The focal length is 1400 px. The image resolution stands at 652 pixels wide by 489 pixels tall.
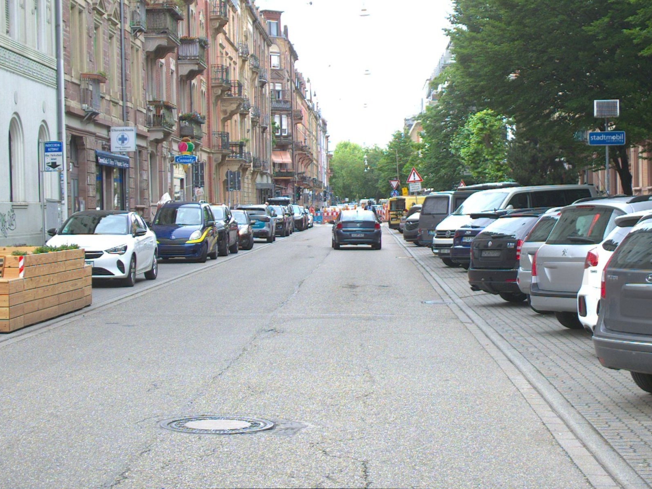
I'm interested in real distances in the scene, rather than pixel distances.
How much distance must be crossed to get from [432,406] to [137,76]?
125 feet

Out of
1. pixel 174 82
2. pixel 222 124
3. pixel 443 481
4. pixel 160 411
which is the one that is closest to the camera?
pixel 443 481

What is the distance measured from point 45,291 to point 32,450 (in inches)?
360

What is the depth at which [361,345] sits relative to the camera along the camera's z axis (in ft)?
50.7

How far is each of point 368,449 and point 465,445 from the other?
70 cm

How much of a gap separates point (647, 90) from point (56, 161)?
14369 mm

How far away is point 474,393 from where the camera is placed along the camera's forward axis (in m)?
11.7

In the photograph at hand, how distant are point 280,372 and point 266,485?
5067mm

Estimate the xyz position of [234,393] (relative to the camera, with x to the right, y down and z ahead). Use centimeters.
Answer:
(-74, 120, 1129)

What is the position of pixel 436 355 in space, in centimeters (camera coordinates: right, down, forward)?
(115, 115, 1458)

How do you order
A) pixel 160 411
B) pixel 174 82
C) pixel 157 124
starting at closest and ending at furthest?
1. pixel 160 411
2. pixel 157 124
3. pixel 174 82

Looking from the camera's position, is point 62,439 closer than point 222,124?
Yes

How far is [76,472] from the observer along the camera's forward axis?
316 inches

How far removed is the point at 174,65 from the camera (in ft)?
190

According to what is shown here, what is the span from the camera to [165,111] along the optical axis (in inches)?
2163

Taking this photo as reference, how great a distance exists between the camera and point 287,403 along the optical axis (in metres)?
10.9

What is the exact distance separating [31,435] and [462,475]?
2919 millimetres

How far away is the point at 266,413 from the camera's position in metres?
10.4

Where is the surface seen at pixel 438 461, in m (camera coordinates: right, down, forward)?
(0.70, 1.34, 8.71)

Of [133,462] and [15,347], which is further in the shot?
[15,347]

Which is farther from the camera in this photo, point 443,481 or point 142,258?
point 142,258

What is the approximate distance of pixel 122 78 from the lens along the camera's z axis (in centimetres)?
4546

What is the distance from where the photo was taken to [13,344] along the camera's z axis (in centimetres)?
1535
